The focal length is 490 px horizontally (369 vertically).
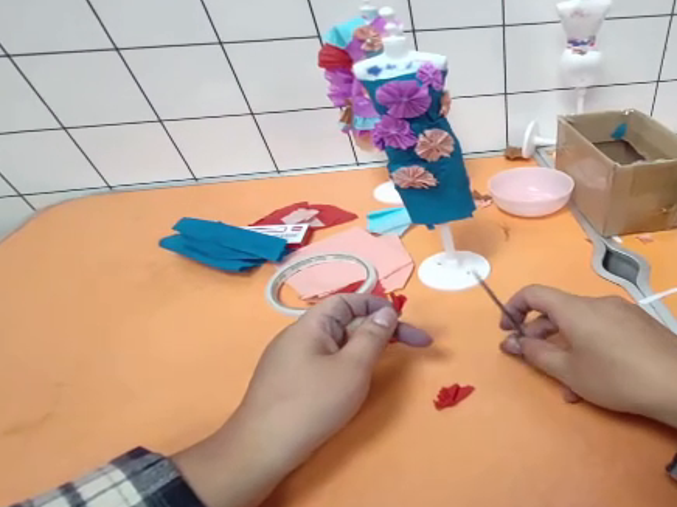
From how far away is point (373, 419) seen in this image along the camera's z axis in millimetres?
316

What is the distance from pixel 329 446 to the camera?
1.027 feet

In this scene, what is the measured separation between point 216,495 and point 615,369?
0.635ft

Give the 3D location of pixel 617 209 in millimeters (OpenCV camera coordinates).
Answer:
(239, -49, 375)

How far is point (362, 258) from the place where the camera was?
44.9cm

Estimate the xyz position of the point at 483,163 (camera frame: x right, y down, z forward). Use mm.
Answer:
(179, -150, 586)

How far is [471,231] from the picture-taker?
463 mm

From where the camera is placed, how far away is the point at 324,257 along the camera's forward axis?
0.47m

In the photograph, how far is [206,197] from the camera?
2.110 ft

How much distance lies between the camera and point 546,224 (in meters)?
0.45

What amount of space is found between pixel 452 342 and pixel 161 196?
1.515ft

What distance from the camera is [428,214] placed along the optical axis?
348 mm

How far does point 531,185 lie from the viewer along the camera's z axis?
47.0 centimetres

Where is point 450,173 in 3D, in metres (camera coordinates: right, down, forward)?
(0.074, -0.072, 0.319)

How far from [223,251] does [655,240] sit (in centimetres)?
39.5

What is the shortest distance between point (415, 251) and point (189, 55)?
1.204ft

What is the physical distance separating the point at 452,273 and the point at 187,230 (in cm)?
24.5
